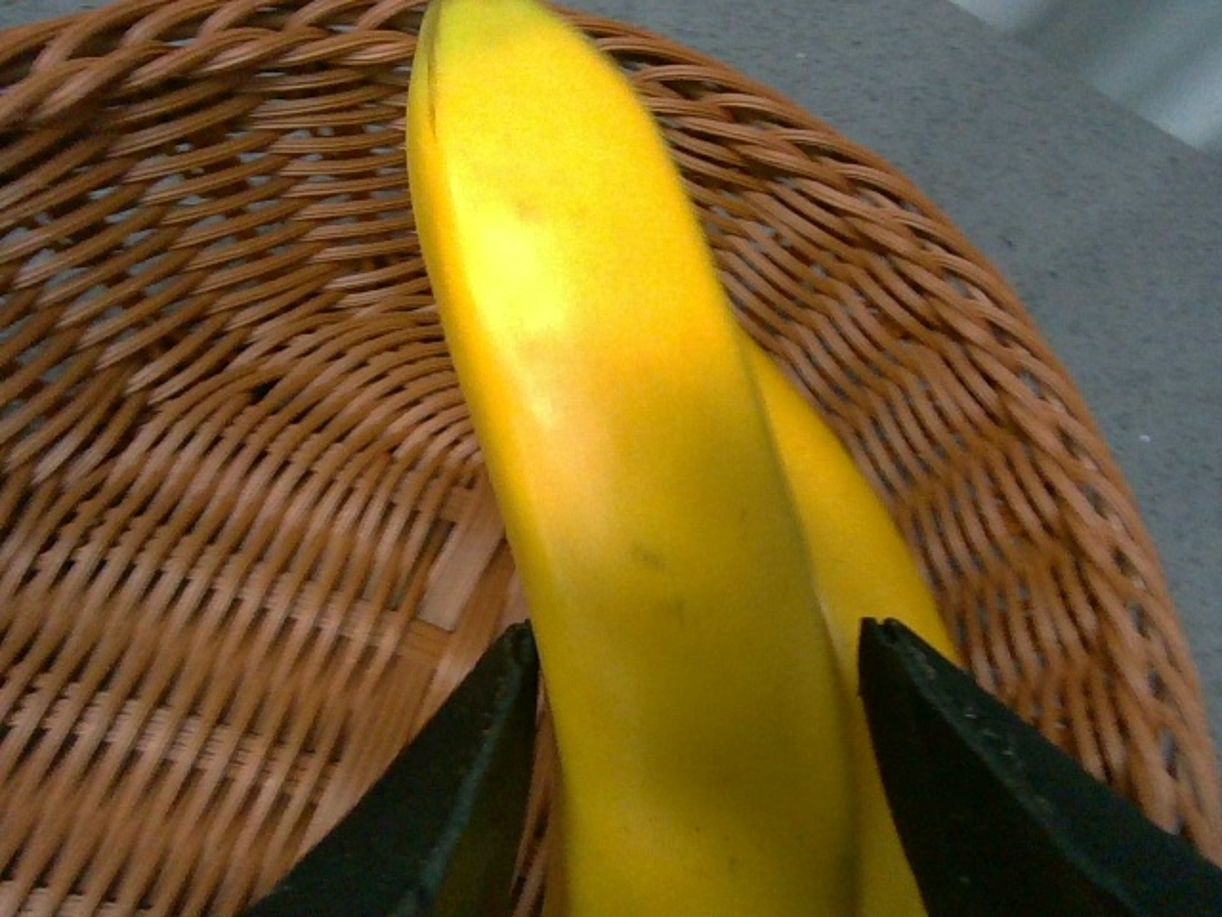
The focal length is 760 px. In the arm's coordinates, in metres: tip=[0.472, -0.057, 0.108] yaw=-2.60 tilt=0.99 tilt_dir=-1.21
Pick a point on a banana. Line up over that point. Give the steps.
Banana: at (629, 478)
Where the gripper would land: (671, 638)
Gap right in the image ≈ -0.013 m
Gap up in the image ≈ 0.011 m
Image right, in the arm's axes = (cos(yaw), sin(yaw)) = (cos(-2.60), sin(-2.60)) = (-0.857, -0.516)
Image up, in the arm's axes = (-sin(yaw), cos(yaw)) = (0.516, -0.857)
Move = gap right · image right + gap up · image up = -0.013 · (-0.857, -0.516) + 0.011 · (0.516, -0.857) = (0.017, -0.003) m
New position = tip + move = (0.472, -0.057) + (0.017, -0.003) = (0.489, -0.060) m
Length of the move = √(0.017² + (-0.003)²) = 0.017 m
Lined up before moving (within 0.02 m)? 0.017 < 0.02, so yes
